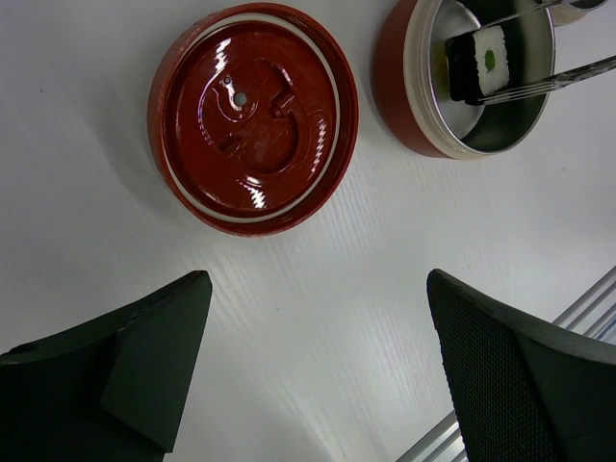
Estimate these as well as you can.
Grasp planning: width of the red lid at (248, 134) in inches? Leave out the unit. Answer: 4.5
